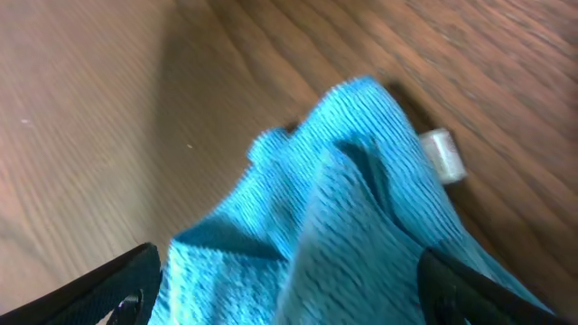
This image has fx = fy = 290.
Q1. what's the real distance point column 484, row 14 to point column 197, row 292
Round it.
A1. Estimated: 17 cm.

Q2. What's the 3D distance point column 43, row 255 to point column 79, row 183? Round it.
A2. Just about 6 cm.

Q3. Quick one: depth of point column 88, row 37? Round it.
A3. About 21 cm from the camera.

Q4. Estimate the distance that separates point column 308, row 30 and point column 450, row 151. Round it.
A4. It's about 9 cm.

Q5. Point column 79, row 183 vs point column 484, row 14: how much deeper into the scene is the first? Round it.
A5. I'd say 6 cm.

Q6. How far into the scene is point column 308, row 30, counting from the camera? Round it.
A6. About 16 cm from the camera.

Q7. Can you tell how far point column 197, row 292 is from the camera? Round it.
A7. The depth is 12 cm.

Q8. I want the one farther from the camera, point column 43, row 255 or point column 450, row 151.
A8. Probably point column 43, row 255.

